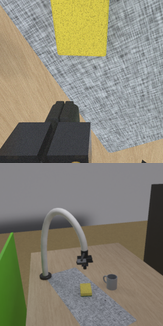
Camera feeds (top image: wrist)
Advance the TCP 0.2 m along its approach direction: would it remain short of the sponge? Write 1 for yes and 0 for no.
Answer:
0
How far apart sideways are the gripper tips and the sponge, and in what direction? Answer in a sentence.
Answer:
Taken left-right from the claw, the sponge is located 0.003 m to the right.
From what the wrist cam shows, up or down to be dead-on the sponge? Answer in a sentence.
Answer:
To aim directly at the sponge, the end effector must shift, in its own camera frame, up.
